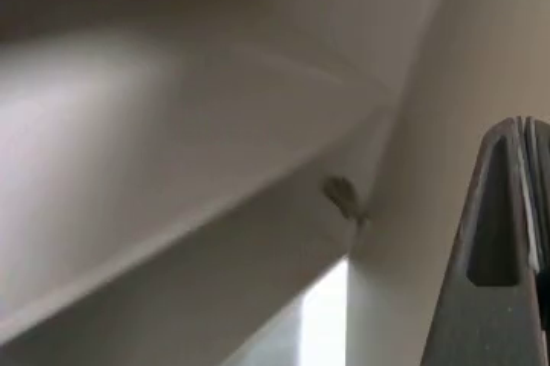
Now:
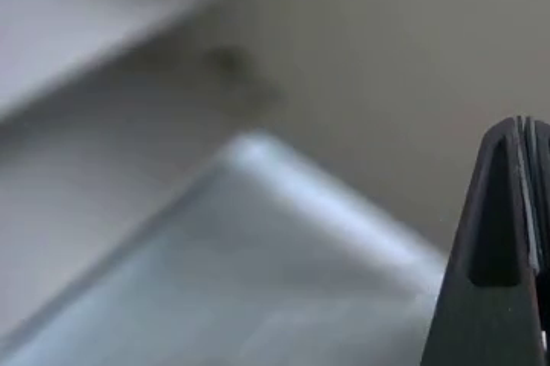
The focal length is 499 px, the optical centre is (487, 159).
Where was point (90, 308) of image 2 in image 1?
out of view
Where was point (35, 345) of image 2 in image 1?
out of view
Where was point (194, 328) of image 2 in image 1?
out of view
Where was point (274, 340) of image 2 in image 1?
out of view
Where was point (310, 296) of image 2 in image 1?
out of view
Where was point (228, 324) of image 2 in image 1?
out of view
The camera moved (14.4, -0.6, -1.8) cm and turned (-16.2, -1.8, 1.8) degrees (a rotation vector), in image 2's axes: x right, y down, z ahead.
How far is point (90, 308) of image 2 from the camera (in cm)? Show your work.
In image 1: out of view, so can't triangulate
Estimated depth: about 64.1 cm
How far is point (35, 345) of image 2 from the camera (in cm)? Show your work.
In image 1: out of view, so can't triangulate
Estimated depth: about 60.2 cm
